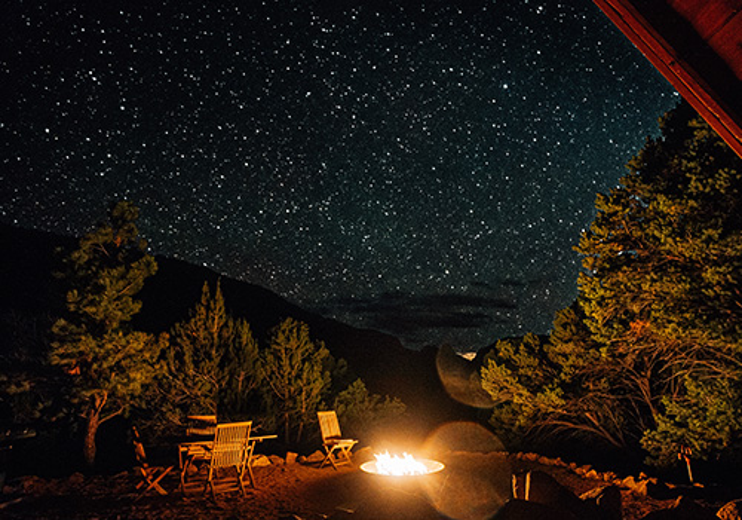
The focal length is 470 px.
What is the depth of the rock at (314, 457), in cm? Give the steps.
Edges: (302, 458), (324, 458)
Real span ≈ 38.5 cm
Apparent span = 324 - 302 = 22 px
Depth = focal length · real span / apparent span = 470 · 38.5 / 22 = 822.5 cm
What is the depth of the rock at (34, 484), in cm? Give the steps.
Edges: (22, 485), (47, 485)
Real span ≈ 30.9 cm
Apparent span = 47 - 22 = 25 px
Depth = focal length · real span / apparent span = 470 · 30.9 / 25 = 580.9 cm
